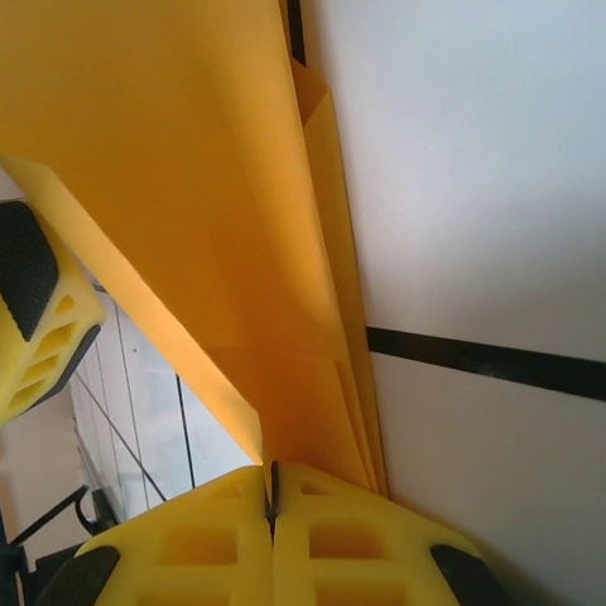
For the jaws to point directly at the folded layers seen at (188,190), the camera frame direction is up.
The arm's lateral step to align the jaws with the folded layers seen at (188,190) is 0.015 m left.
The distance from the camera to the folded layers seen at (188,190) is 0.086 m.
